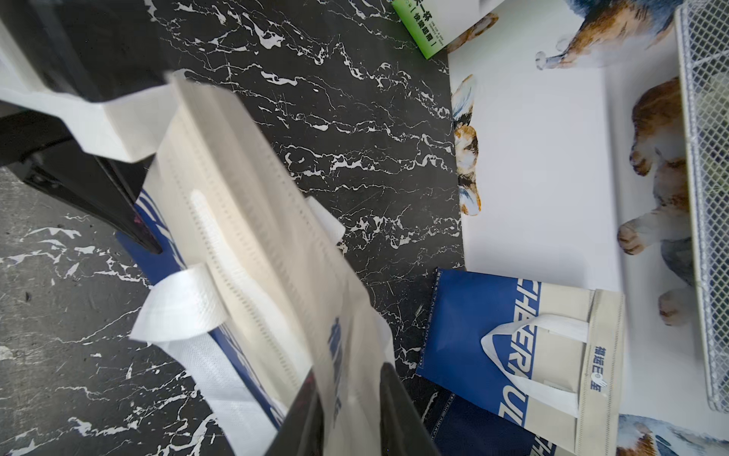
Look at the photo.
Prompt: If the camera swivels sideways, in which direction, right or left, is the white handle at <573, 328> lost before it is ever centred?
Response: left

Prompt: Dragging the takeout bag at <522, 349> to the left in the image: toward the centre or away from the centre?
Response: toward the centre

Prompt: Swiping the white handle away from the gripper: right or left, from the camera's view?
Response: right

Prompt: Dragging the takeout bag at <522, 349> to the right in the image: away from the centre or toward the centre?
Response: away from the centre

